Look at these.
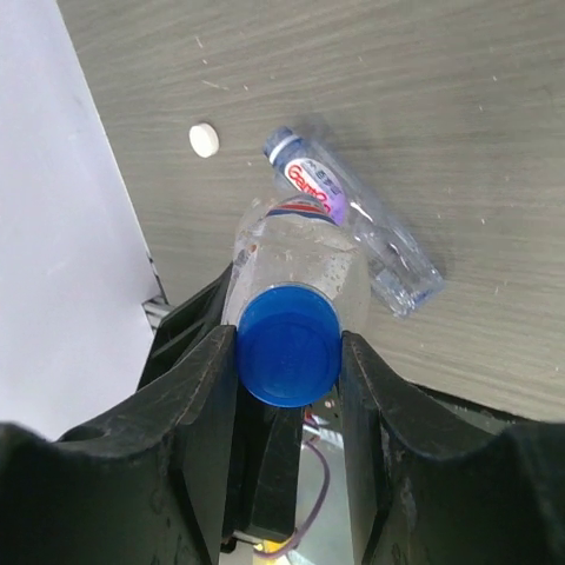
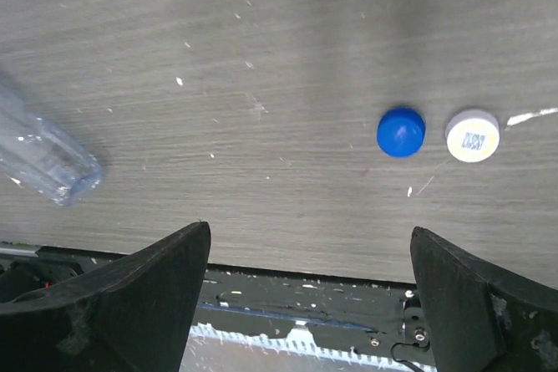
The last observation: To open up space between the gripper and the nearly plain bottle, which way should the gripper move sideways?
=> Right.
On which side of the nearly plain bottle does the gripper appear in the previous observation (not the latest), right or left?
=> Left.
